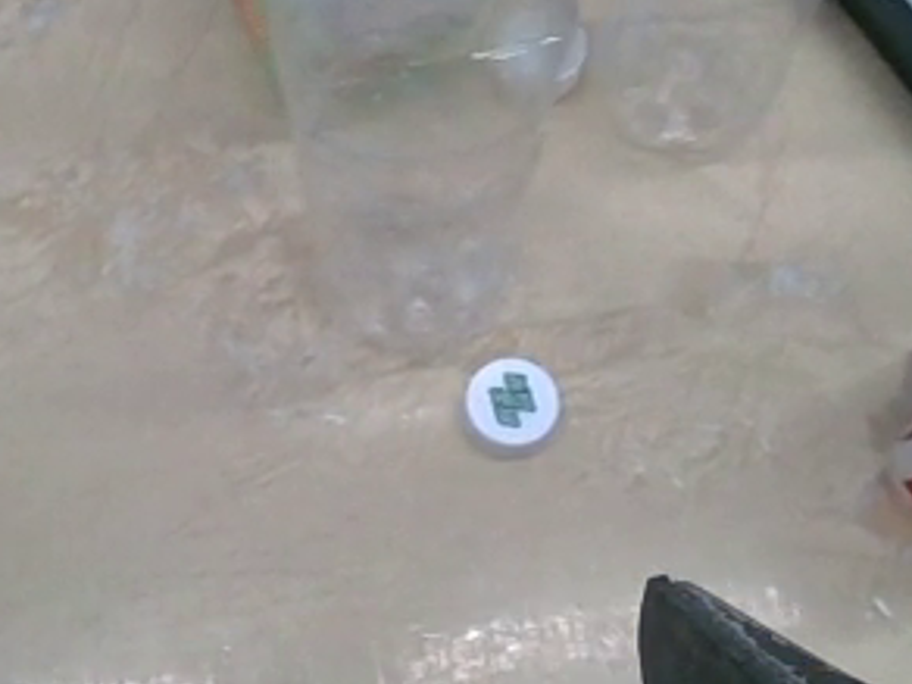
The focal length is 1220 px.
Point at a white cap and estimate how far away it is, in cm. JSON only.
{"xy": [510, 391], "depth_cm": 37.5}
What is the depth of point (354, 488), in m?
0.38
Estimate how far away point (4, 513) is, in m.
0.38
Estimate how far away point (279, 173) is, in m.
0.42
